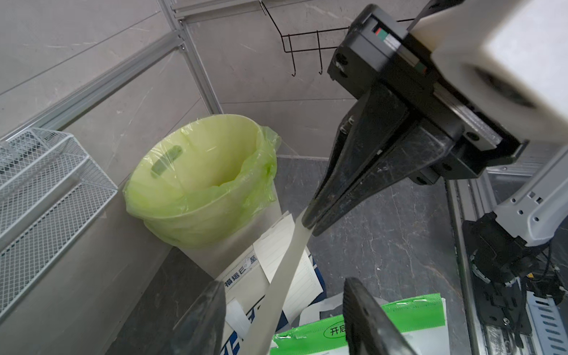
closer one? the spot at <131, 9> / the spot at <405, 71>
The spot at <405, 71> is nearer.
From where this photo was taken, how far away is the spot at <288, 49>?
Roughly 639 mm.
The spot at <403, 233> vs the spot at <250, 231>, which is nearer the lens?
The spot at <250, 231>, it seems.
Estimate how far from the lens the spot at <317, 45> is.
Approximately 609 mm.
